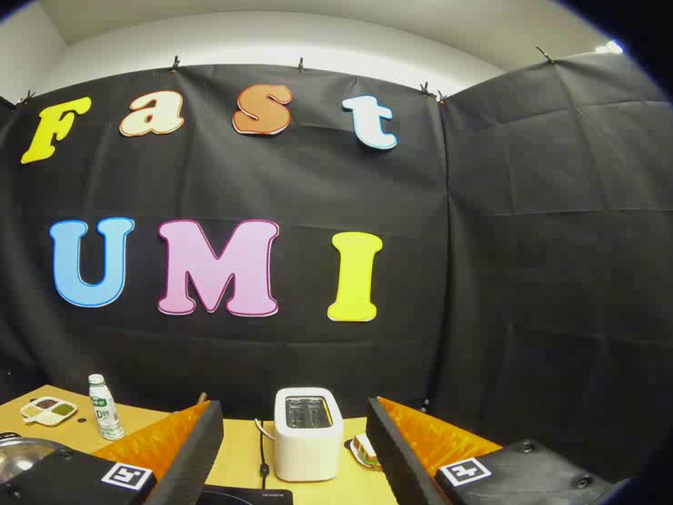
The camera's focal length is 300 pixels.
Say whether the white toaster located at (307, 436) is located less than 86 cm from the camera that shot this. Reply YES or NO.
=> YES.
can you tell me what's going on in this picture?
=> a gripper with orange fingers is facing a wooden table with a white toaster, a bottle and some other items, in front of a black curtain with colourful letters spelling "fast umi".
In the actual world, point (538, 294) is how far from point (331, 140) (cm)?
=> 87.2 cm.
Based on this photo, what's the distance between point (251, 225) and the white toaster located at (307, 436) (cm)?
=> 65.7 cm.
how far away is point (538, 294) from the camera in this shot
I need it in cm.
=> 70.4 cm.
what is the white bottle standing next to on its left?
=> it's next to a small divided tray with different coloured stuff in it.
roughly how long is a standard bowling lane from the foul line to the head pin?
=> it's about 18 metres, or 60 feet.
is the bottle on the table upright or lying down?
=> standing upright
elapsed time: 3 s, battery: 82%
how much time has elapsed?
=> 3 s
